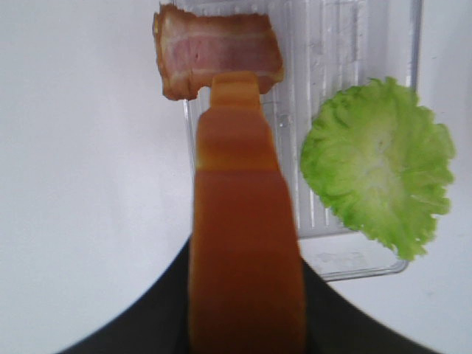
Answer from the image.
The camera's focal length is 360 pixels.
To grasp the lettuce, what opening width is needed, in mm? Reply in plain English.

The real width of the lettuce is roughly 93 mm.

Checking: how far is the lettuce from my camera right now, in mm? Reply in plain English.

The lettuce sits 243 mm from the camera.

